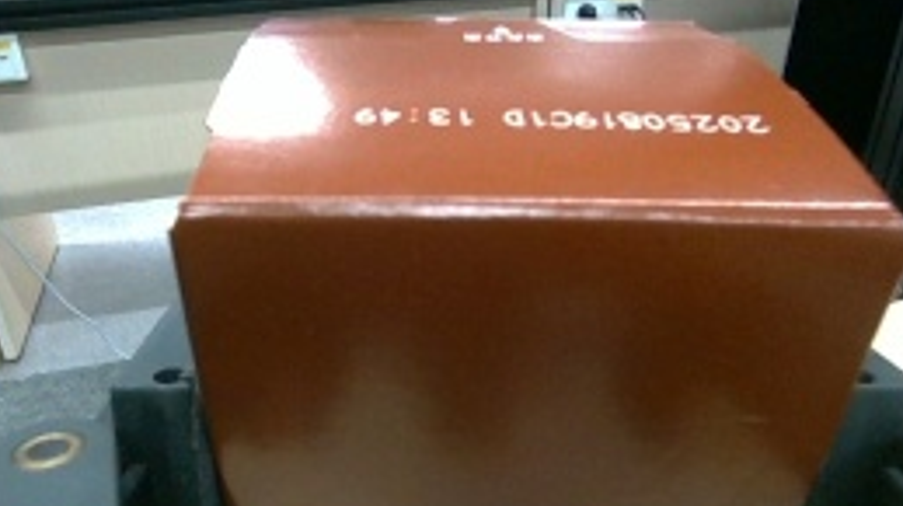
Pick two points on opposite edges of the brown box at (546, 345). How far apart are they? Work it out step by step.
True size ≈ 5.5 cm
Edge pixels: (193, 345), (866, 345)
Apparent size = 866 - 193 = 673 px
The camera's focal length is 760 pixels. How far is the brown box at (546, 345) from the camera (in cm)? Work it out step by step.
Depth = focal length · true size / apparent size = 760 · 5.5 / 673 = 6.2 cm
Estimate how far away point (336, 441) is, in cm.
6.9
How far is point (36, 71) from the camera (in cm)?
129.9
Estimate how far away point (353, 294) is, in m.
0.06
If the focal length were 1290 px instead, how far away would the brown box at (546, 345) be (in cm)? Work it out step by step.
Depth = focal length · true size / apparent size = 1290 · 5.5 / 673 = 10.5 cm
